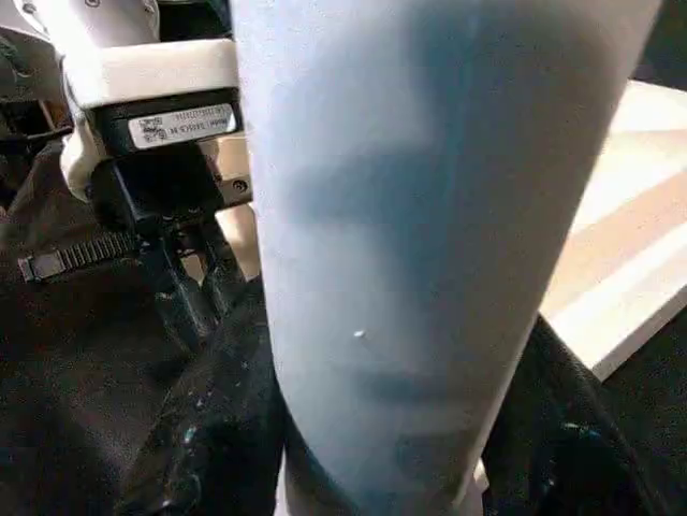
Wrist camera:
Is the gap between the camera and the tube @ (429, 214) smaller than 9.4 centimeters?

Yes.

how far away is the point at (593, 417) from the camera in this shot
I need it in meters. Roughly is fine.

0.06

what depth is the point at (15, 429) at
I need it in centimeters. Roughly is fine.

17

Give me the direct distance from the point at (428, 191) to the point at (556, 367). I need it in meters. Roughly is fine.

0.04

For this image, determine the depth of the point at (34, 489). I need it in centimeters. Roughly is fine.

15

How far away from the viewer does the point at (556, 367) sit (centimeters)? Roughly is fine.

7

